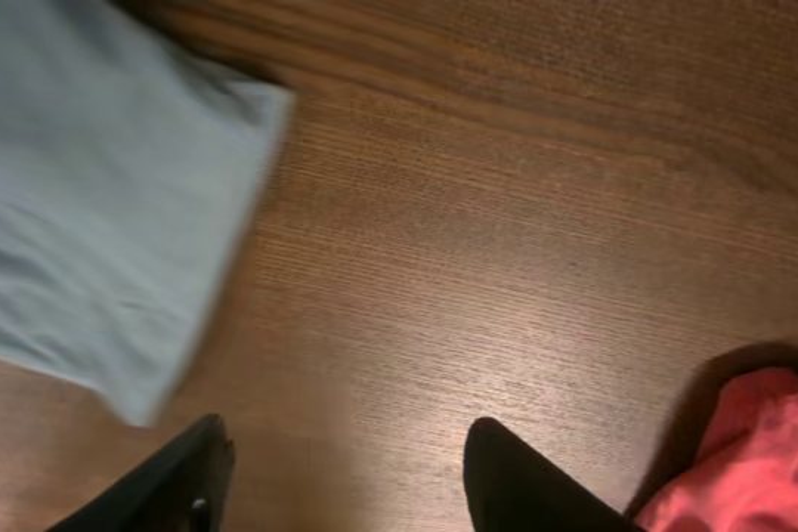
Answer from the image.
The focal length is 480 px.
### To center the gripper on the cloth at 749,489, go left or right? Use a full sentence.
The cloth at 749,489 lies to the gripper's right.

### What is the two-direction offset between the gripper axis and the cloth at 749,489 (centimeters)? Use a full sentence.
The sideways and vertical offset from the gripper's axis to the cloth at 749,489 is 20.6 cm right and 13.5 cm down.

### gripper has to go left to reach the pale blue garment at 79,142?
yep

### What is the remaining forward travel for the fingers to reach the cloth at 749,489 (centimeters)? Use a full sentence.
In the gripper's forward direction, the gap from the tips to the cloth at 749,489 measures 10.4 cm.

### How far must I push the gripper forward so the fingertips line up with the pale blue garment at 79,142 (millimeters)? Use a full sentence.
In the pointing direction, the distance still to close between the jaws and the pale blue garment at 79,142 is 145 mm.

